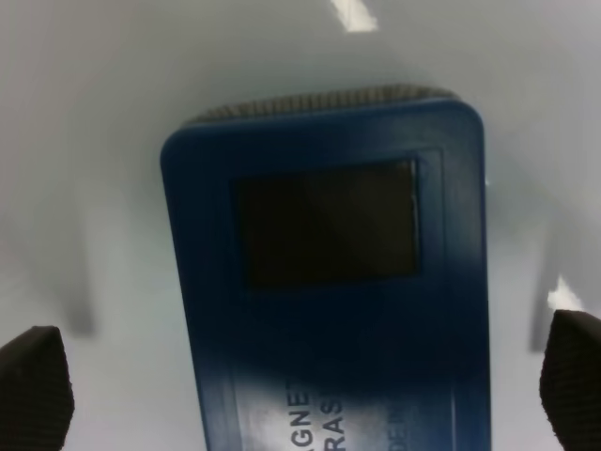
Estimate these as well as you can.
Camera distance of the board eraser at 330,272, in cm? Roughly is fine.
about 10 cm
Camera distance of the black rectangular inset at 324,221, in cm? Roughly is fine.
about 10 cm
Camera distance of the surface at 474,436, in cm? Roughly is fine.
about 10 cm
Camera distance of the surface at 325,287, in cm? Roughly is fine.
about 10 cm
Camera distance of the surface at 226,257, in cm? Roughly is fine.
about 10 cm
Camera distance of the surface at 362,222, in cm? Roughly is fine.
about 10 cm
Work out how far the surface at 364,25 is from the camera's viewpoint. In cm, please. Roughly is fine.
about 11 cm
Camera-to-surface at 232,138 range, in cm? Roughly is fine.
about 9 cm
